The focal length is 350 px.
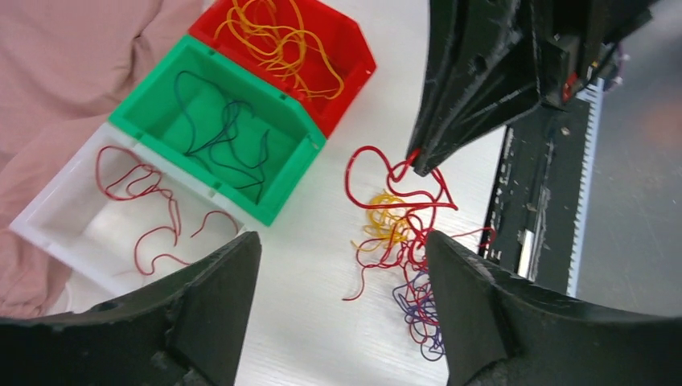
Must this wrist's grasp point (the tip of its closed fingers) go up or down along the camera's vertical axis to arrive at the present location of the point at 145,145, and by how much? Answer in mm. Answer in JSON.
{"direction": "up", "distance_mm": 64}

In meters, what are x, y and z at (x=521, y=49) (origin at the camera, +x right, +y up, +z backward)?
(0.081, 0.067, -0.161)

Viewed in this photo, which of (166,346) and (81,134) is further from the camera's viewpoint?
(81,134)

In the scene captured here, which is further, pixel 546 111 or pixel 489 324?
pixel 546 111

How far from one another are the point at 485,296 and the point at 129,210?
0.40 m

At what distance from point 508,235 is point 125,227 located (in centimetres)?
45.2

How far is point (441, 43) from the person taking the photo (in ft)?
0.54

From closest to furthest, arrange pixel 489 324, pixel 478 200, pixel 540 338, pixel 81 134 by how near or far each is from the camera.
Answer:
pixel 540 338, pixel 489 324, pixel 81 134, pixel 478 200

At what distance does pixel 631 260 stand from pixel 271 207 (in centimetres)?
46.9

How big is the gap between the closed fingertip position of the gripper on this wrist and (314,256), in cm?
26.1

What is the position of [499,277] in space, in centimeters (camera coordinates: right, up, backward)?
(4.1, -2.2, -9.2)

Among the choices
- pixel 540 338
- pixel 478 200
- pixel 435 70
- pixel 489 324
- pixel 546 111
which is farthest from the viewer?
pixel 546 111

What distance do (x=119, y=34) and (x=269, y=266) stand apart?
0.32 meters

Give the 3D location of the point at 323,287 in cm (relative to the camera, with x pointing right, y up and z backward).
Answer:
(-2.6, -10.6, -39.6)

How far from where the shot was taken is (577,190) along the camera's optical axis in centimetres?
46.7

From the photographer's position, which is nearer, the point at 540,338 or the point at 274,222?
the point at 540,338

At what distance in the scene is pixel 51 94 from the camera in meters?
0.38

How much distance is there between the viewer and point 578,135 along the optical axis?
19.16 inches

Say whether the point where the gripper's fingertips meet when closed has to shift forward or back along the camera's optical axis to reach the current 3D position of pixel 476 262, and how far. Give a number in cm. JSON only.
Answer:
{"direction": "back", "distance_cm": 4.6}

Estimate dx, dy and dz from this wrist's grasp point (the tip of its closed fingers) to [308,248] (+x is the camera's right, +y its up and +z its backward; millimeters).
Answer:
(-42, -44, -254)

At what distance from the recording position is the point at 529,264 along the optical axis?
1.419 feet

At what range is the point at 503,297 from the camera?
0.257ft

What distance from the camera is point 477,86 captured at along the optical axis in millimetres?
165

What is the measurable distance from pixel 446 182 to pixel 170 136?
0.34 m

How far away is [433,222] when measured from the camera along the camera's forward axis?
432 mm

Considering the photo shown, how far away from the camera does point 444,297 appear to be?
121 millimetres

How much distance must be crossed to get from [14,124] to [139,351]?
450 mm
